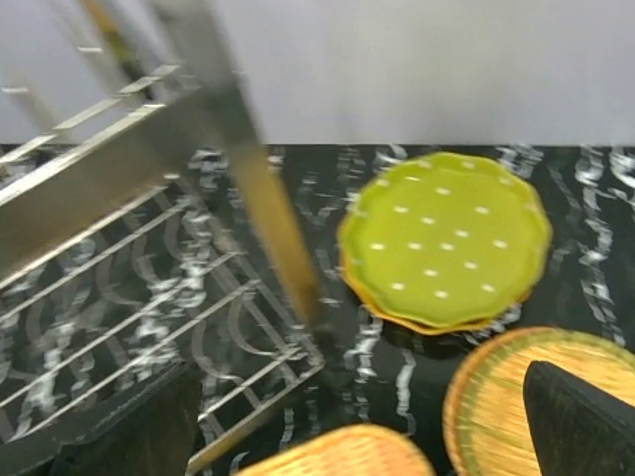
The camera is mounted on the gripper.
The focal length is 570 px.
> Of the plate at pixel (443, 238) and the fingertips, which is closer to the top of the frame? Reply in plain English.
The plate at pixel (443, 238) is nearer the top of the frame than the fingertips.
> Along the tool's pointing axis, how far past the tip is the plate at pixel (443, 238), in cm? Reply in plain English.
The axial distance from the jaws to the plate at pixel (443, 238) is 33.1 centimeters.
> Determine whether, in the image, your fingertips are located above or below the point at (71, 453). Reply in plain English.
In the image, the fingertips are above the point at (71, 453).
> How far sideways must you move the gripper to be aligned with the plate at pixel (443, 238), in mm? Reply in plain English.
Centering the tool tip on the plate at pixel (443, 238) calls for a sideways translation of 79 millimeters to the right.
